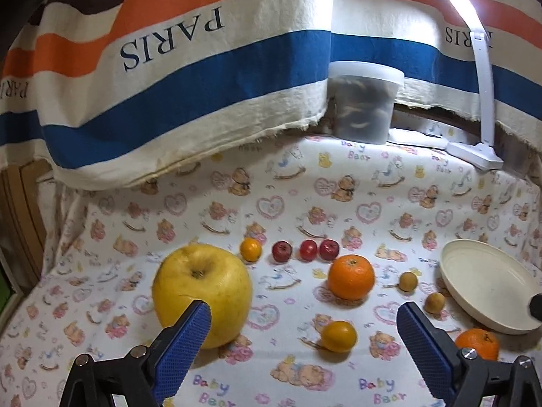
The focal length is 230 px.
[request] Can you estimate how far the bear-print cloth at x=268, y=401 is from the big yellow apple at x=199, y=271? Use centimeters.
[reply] 11.3
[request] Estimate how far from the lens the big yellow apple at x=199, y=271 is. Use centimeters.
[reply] 16.7
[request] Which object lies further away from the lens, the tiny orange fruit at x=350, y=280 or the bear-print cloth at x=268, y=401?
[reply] tiny orange fruit
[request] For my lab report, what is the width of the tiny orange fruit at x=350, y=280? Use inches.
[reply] 1.9
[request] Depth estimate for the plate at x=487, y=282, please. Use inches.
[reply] 10.1
